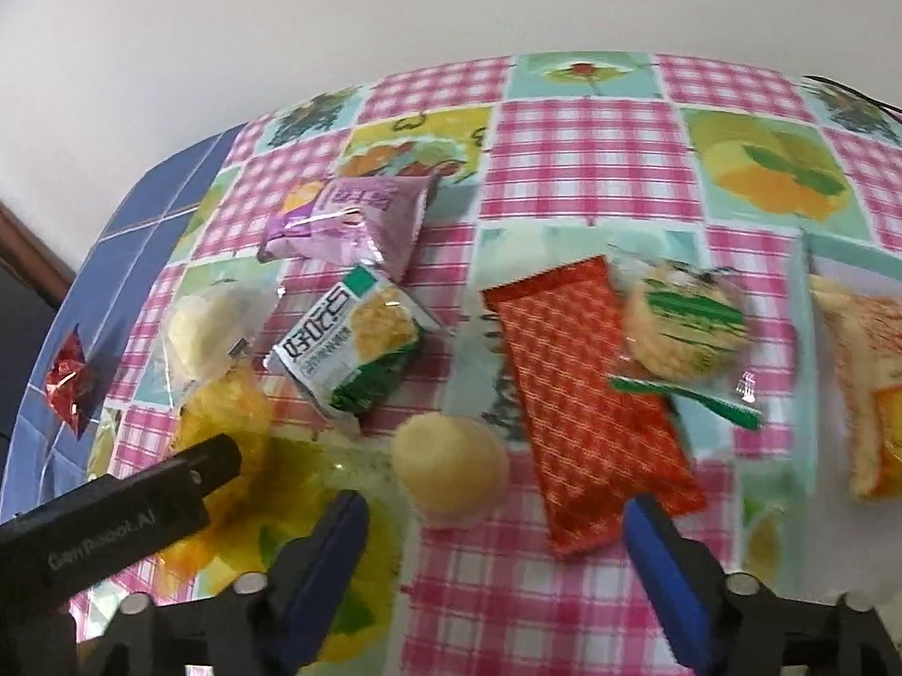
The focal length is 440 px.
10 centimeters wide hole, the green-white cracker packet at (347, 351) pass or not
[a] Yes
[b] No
[a] Yes
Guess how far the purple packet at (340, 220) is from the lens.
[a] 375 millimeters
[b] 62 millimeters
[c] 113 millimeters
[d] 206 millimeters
[d] 206 millimeters
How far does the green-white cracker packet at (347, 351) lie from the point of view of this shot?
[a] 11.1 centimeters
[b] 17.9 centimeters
[b] 17.9 centimeters
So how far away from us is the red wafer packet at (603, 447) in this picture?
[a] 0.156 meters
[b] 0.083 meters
[a] 0.156 meters
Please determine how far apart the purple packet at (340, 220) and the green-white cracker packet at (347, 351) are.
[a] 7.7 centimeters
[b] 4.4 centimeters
[a] 7.7 centimeters
